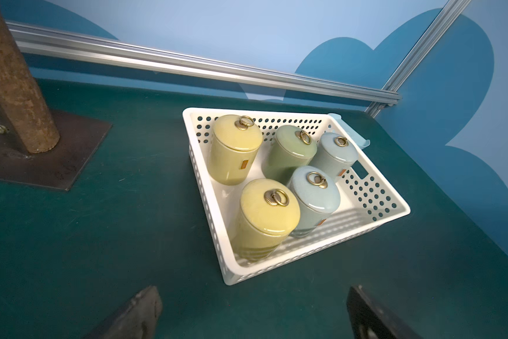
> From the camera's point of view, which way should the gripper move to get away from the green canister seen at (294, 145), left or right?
Left
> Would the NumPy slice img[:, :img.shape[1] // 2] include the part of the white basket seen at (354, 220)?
No
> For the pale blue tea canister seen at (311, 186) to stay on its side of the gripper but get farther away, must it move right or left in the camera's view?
Right
